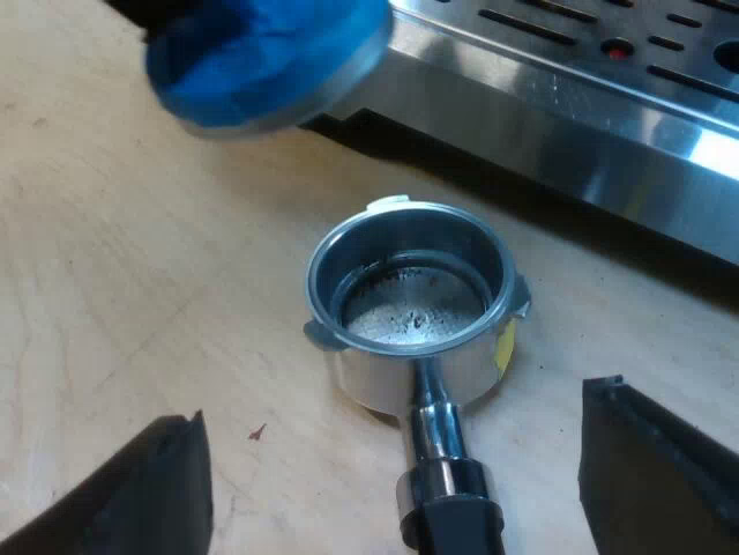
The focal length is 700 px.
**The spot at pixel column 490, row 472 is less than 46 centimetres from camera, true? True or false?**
True.

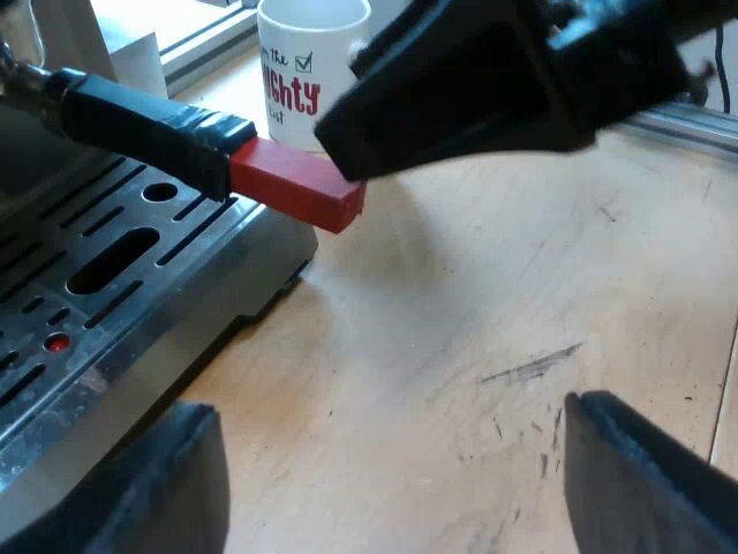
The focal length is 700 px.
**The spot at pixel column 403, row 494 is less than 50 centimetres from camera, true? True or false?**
True.

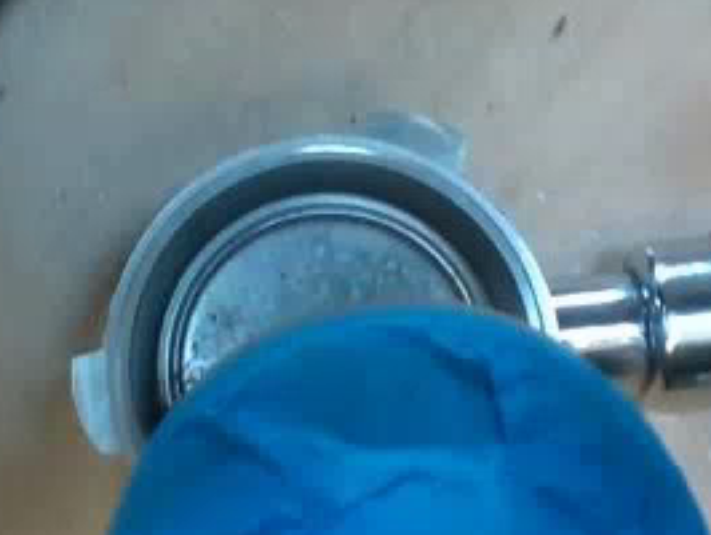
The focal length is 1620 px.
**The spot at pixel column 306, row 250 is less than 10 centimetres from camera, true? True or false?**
False.

